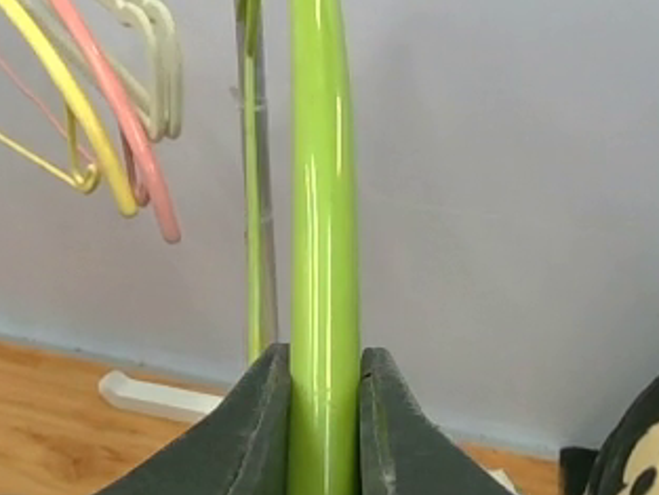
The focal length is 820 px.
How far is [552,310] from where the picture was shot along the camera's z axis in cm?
78.1

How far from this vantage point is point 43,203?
0.919m

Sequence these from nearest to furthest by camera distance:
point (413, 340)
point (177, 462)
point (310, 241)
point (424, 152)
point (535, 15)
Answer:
point (177, 462) → point (310, 241) → point (535, 15) → point (424, 152) → point (413, 340)

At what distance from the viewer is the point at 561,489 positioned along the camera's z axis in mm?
768

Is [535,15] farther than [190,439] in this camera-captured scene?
Yes

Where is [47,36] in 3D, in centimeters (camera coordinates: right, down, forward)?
(-16.5, -12.3, 48.7)

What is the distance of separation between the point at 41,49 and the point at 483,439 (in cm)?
59.3

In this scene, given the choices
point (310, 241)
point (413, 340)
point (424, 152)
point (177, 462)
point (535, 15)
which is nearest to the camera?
point (177, 462)

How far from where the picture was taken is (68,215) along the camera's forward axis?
0.914m

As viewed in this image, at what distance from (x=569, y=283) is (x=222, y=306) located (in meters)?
0.370

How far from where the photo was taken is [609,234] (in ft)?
2.409

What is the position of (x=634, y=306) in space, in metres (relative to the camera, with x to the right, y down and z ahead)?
(0.286, 0.055, 0.753)

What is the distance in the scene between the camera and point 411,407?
11.1 cm

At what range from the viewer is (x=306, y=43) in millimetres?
158

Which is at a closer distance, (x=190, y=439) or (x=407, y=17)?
(x=190, y=439)

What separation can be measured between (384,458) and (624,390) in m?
0.763

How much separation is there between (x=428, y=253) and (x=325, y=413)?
2.263 feet

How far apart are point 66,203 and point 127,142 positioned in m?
0.489

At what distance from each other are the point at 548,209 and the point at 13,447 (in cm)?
56.1

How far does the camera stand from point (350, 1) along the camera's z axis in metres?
0.726

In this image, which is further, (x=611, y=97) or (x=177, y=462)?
(x=611, y=97)

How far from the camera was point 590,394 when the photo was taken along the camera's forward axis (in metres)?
0.803

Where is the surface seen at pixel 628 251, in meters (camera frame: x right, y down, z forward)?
(0.273, 0.004, 0.735)
